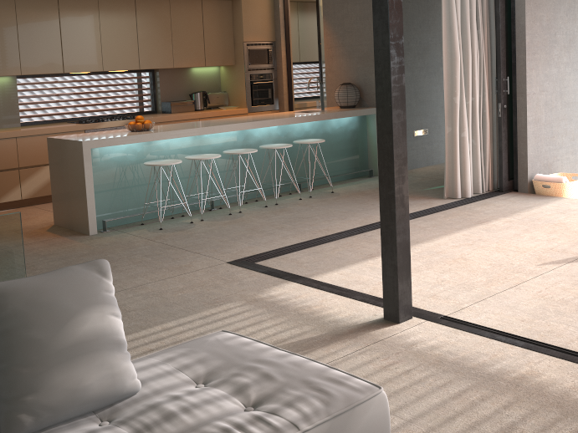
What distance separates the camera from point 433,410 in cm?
333

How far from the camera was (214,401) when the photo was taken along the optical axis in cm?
262

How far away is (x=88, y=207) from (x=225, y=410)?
4.84 metres

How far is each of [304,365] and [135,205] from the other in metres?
5.03

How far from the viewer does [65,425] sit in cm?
255

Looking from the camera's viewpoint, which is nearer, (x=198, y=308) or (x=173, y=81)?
(x=198, y=308)

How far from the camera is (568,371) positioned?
11.9 feet

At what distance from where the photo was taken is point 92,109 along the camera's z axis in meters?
9.94

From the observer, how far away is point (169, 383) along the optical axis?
2.82 metres

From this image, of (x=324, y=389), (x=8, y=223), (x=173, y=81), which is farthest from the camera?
(x=173, y=81)

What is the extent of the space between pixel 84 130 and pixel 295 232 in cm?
367

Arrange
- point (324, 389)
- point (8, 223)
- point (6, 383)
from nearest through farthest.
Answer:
point (6, 383) → point (324, 389) → point (8, 223)

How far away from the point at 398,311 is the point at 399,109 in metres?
1.17

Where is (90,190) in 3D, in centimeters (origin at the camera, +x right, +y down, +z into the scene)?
(-187, -25, 705)

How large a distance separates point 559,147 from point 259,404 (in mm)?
6808

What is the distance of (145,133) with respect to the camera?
7403 millimetres

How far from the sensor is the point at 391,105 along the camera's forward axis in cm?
412

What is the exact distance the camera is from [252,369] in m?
2.85

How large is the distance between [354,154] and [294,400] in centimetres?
717

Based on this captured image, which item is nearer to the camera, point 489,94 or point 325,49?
point 489,94

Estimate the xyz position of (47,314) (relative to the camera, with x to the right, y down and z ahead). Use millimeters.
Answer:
(-802, 323, 2530)

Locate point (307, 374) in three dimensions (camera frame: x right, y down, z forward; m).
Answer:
(0.07, 0.57, 2.78)

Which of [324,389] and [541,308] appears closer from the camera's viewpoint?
[324,389]
